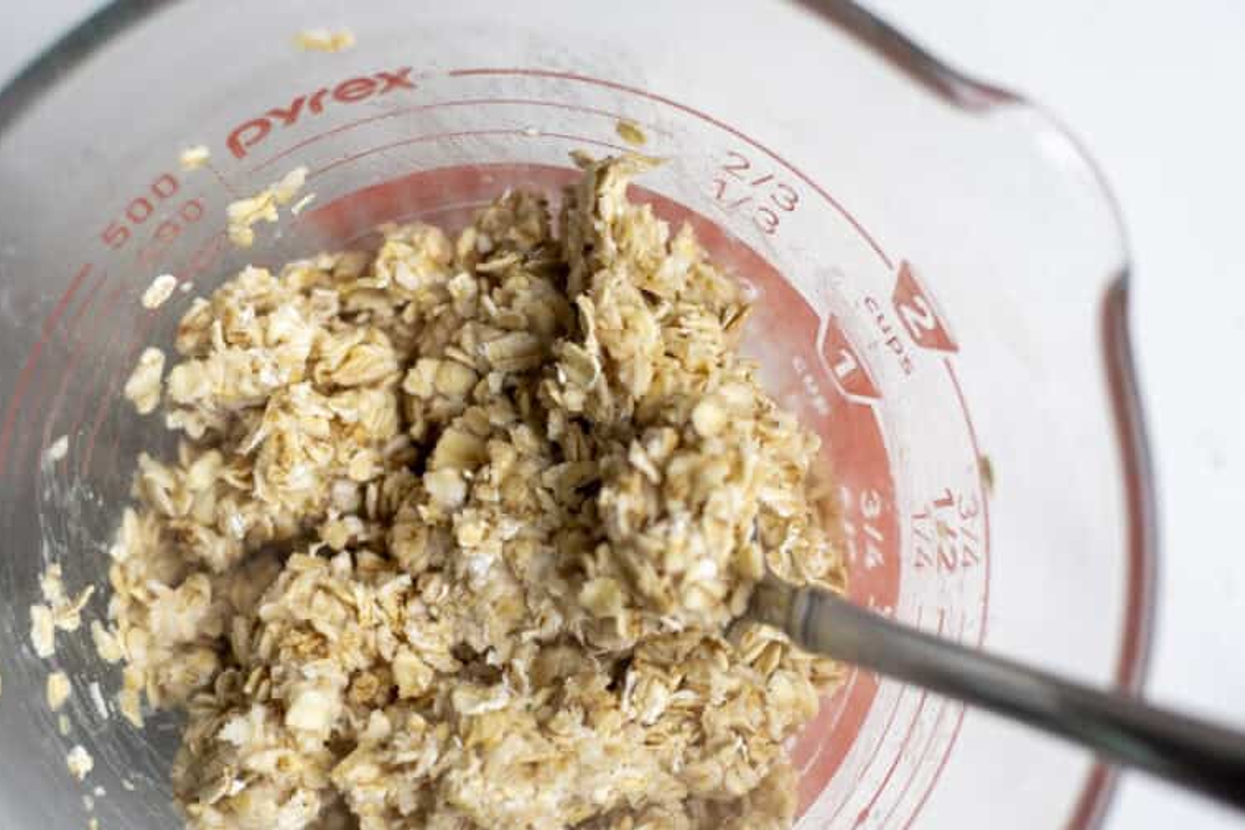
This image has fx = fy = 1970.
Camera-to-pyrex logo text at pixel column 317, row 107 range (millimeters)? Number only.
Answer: 196
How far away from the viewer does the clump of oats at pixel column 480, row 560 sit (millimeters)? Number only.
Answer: 187
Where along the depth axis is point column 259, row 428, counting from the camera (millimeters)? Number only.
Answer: 195
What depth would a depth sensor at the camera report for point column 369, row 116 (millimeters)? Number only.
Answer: 198
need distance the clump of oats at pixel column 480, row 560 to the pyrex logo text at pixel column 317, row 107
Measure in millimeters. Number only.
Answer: 49
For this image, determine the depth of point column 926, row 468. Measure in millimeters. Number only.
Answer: 202
